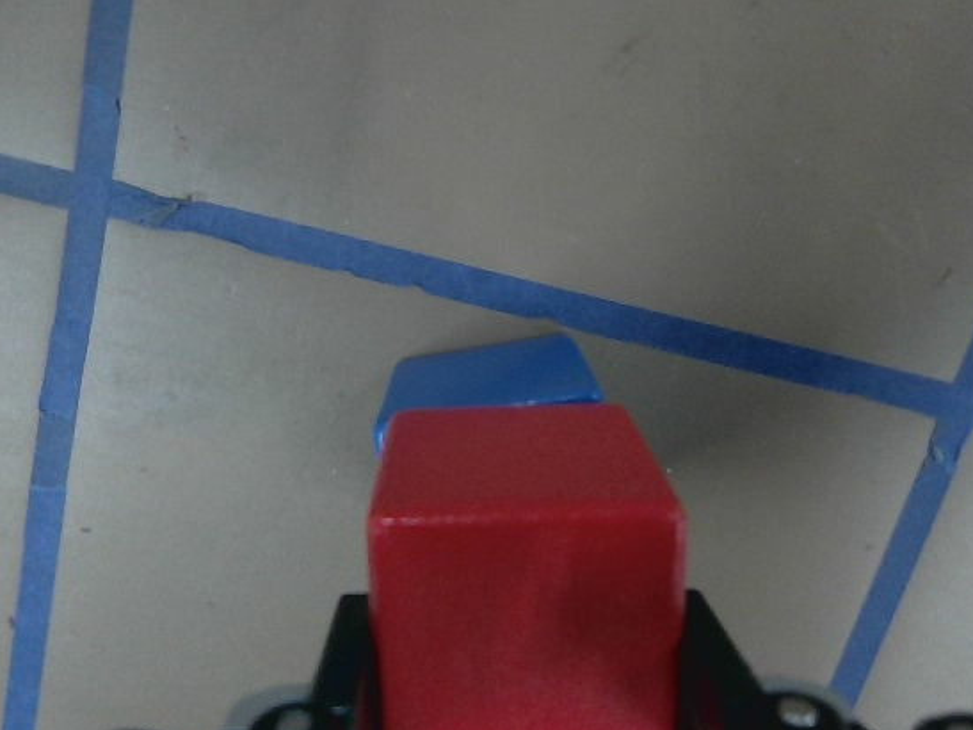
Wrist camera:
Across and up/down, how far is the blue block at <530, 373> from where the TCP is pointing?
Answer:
Move 0.2 in right and 1.8 in up to align with the blue block at <530, 373>.
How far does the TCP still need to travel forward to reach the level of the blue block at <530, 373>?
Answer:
About 1.6 in along the axis.
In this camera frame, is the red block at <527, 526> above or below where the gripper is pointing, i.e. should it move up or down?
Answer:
Move up in the image.
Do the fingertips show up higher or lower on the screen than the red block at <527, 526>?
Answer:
In the picture, the fingertips appear lower than the red block at <527, 526>.
